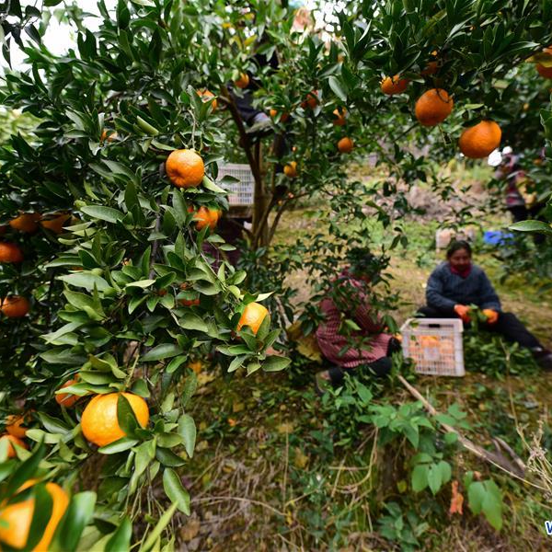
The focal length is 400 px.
Which one is deeper in the image, the white plastic crate located at (x=434, y=345) or the point at (x=6, y=5)? white plastic crate located at (x=434, y=345)
I'd like the distance from the camera to the point at (x=464, y=2). (in meters) 0.89
Which of the woman in blue jacket located at (x=482, y=293) and the point at (x=10, y=303) is at the front, depth-wise? point at (x=10, y=303)
How far away does the point at (x=522, y=117) sit from the point where this was shot, in meters? 1.96
How far are the woman in blue jacket located at (x=482, y=293) and the white plastic crate located at (x=434, y=345) from each other, in meters? 0.81
How much is the distance from the point at (x=464, y=2) to the point at (x=10, y=303), in meters? 1.51
